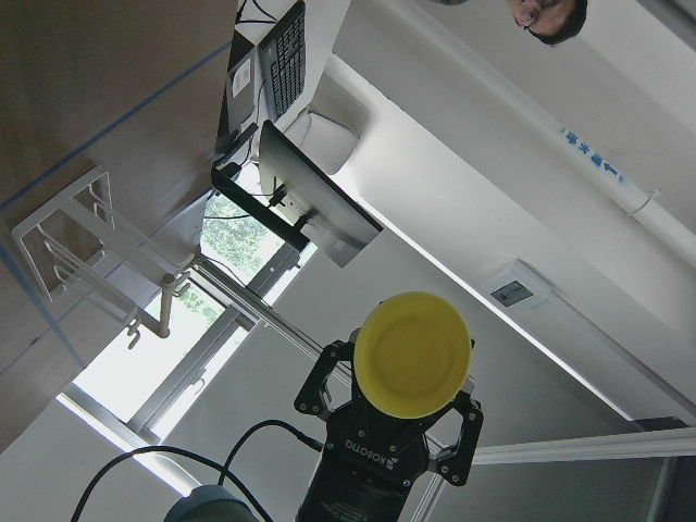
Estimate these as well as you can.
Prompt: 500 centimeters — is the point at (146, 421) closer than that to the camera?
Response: yes

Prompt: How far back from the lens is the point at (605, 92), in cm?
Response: 244.6

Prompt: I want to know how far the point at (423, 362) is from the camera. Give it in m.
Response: 0.352

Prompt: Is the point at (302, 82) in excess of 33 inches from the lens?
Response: yes

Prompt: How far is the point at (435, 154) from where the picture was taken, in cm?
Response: 236.6

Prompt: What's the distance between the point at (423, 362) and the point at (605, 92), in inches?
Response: 101.2

